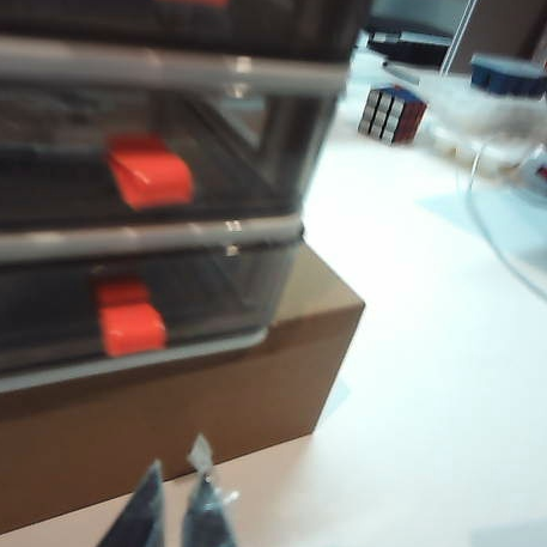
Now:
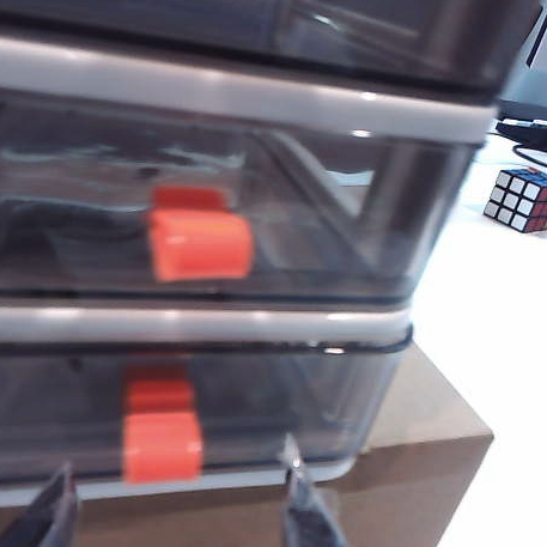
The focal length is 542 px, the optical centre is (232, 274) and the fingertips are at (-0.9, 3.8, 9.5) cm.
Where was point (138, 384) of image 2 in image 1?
[103, 288]
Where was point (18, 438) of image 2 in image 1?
[15, 337]
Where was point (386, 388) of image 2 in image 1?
[286, 276]
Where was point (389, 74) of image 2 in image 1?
[275, 51]
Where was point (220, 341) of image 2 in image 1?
[166, 250]
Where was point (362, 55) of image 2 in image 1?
[256, 38]
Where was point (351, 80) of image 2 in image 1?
[250, 54]
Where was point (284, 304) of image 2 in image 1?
[210, 219]
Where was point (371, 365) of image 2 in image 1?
[275, 259]
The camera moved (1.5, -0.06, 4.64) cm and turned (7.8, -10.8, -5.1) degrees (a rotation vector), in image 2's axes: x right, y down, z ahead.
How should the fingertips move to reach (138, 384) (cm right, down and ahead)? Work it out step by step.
Same point in image 1: (103, 288)
Lens distortion: small
With the camera's turn undone = (103, 288) rotated by (-7.8, 10.8, 5.1) degrees = (203, 354)
Parallax in x = 203 - 138 = 65 px
Pixels from centre = 203 - 232 = -29 px
Depth = (focal length * move right - pixels from centre * move ahead) / parallax = (542 * 1.5 - (-29) * 4.64) / 65 = (813 - (-134.56)) / 65 = 947.56 / 65 = 14.6 cm
Right of the camera = (x - centre x) * depth / focal length = (138 - 232) * 14.6 / 542 = -2.5 cm
Down from the camera = (y - centre y) * depth / focal length = (384 - 274) * 14.6 / 542 = 3.0 cm
Offset = (right, down, depth) - fingertips = (-2.5, 3.0, 14.6) - (-0.9, 3.8, 9.5) = (-1.6, -0.8, 5.1) cm
Between the fingers? no
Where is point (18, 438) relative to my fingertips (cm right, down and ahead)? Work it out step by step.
Same point in image 1: (15, 337)
Lens distortion: small
With the camera's turn undone = (15, 337) rotated by (-7.8, 10.8, 5.1) degrees = (115, 393)
Parallax in x = 115 - 18 = 97 px
Pixels from centre = 115 - 232 = -117 px
Depth = (focal length * move right - pixels from centre * move ahead) / parallax = (542 * 1.5 - (-117) * 4.64) / 97 = (813 - (-542.88)) / 97 = 1355.88 / 97 = 14.0 cm
Right of the camera = (x - centre x) * depth / focal length = (18 - 232) * 14.0 / 542 = -5.5 cm
Down from the camera = (y - centre y) * depth / focal length = (438 - 274) * 14.0 / 542 = 4.2 cm
Offset = (right, down, depth) - fingertips = (-5.5, 4.2, 14.0) - (-0.9, 3.8, 9.5) = (-4.6, 0.4, 4.5) cm
Between the fingers? no
